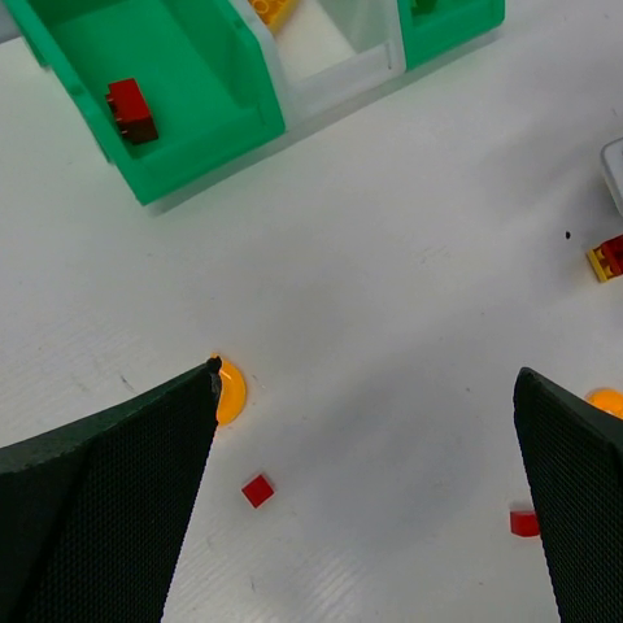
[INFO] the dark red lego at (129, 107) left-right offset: 17.7 cm left
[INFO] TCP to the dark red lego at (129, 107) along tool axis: 25.4 cm
